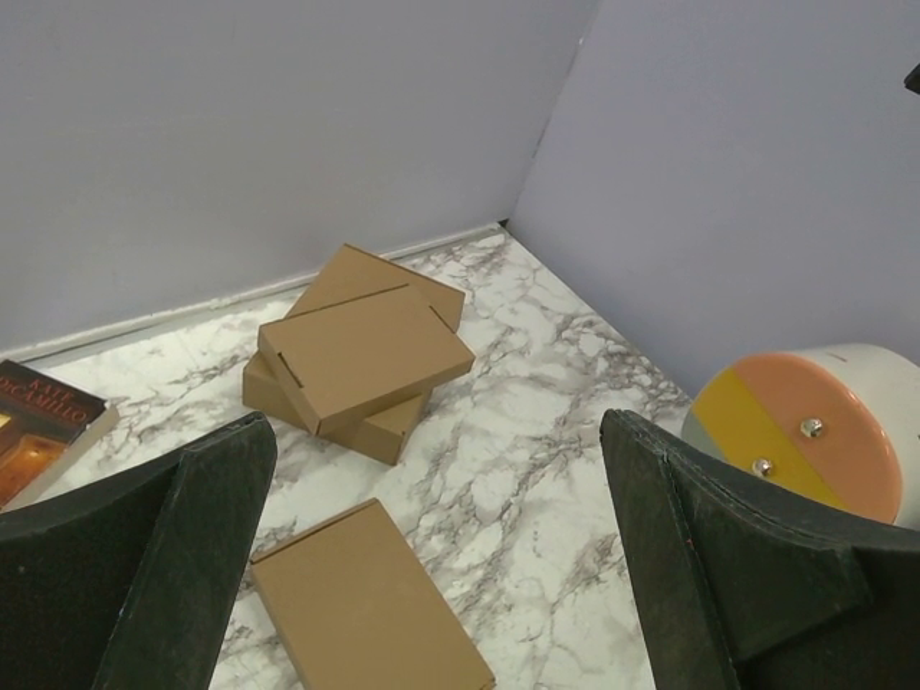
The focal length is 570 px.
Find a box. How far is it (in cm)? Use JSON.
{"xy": [362, 618], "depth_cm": 48.2}
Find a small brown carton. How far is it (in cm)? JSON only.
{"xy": [378, 437], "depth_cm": 60.0}
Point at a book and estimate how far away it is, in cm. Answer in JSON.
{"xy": [52, 420], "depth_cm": 53.1}
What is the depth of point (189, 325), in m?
0.68
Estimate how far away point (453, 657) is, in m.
0.48
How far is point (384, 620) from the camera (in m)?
0.49
